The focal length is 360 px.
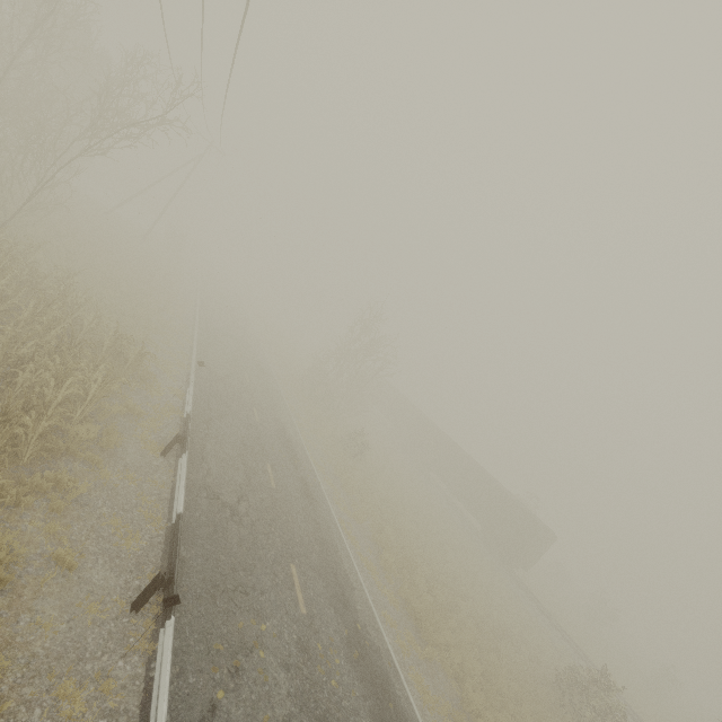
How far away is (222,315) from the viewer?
34250 mm

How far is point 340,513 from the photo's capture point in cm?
1697

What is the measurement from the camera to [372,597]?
1302 cm

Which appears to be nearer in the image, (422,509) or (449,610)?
(449,610)

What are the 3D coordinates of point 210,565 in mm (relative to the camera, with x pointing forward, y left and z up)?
(8633, 3602, -4896)

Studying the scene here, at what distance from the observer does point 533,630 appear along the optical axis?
74.6ft

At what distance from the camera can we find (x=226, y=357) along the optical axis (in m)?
23.7

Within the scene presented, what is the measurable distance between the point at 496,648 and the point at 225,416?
16768 millimetres

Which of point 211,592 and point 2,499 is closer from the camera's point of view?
point 2,499

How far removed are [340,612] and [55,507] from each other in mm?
7831

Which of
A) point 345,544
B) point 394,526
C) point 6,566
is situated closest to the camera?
point 6,566

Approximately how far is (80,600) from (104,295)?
51.4ft

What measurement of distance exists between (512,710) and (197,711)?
13.3m

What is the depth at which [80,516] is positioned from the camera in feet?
24.8

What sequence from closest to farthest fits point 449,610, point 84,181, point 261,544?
point 261,544, point 449,610, point 84,181

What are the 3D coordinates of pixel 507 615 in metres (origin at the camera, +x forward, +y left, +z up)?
(21.38, -8.65, -15.06)

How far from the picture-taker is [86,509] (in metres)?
7.78

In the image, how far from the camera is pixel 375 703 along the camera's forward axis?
28.6ft

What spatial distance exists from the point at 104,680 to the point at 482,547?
104 ft

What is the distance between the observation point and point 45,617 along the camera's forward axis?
5719mm

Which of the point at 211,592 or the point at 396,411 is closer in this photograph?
the point at 211,592

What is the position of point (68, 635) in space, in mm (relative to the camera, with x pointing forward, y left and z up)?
(5738, 4653, -4366)
